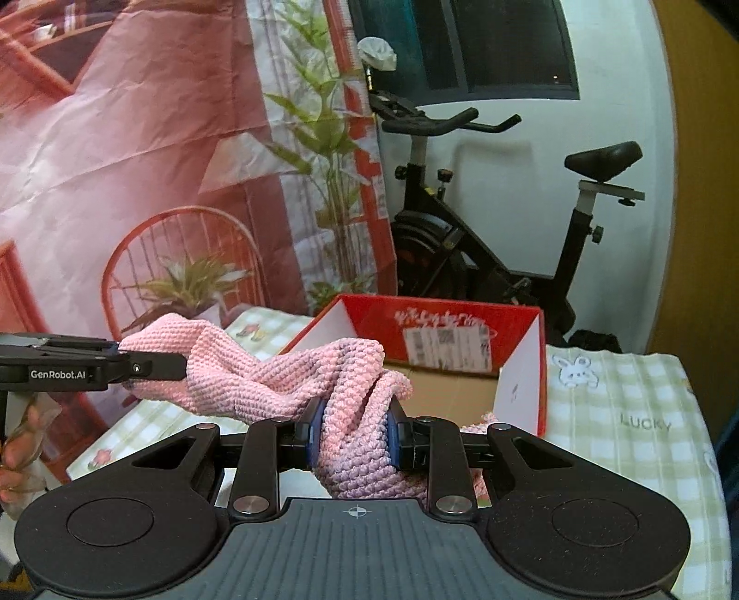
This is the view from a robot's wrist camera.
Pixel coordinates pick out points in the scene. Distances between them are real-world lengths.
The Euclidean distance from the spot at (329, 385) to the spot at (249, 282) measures 76 centimeters.
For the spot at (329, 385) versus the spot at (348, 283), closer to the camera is the spot at (329, 385).
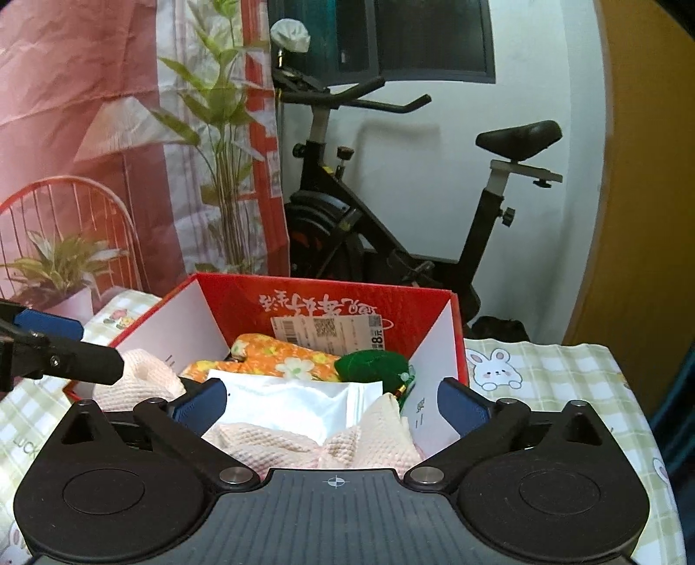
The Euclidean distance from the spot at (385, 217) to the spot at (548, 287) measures 70 centimeters.
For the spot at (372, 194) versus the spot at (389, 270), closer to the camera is the spot at (389, 270).
